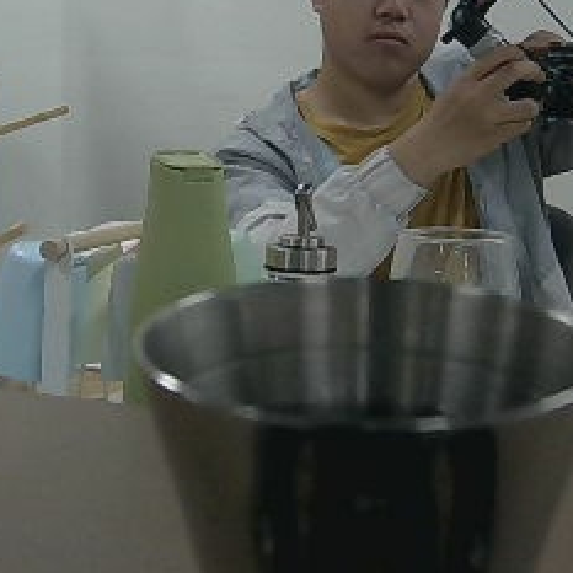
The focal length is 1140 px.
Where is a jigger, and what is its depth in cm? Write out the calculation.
Position in the image: (370, 438)
Edge pixels: (180, 496), (559, 496)
Apparent span = 559 - 180 = 379 px
Actual span ~ 6.3 cm
Depth = focal length * actual span / apparent span = 1140 * 6.3 / 379 = 18.9 cm
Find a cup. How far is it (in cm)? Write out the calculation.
Position in the image: (480, 259)
Edge pixels: (395, 248), (517, 264)
Apparent span = sqrt((517 - 395)**2 + (264 - 248)**2) = 123 px
Actual span ~ 6.6 cm
Depth = focal length * actual span / apparent span = 1140 * 6.6 / 123 = 61.2 cm
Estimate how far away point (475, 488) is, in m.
0.178
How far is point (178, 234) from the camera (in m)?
0.657
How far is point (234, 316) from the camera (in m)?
0.224
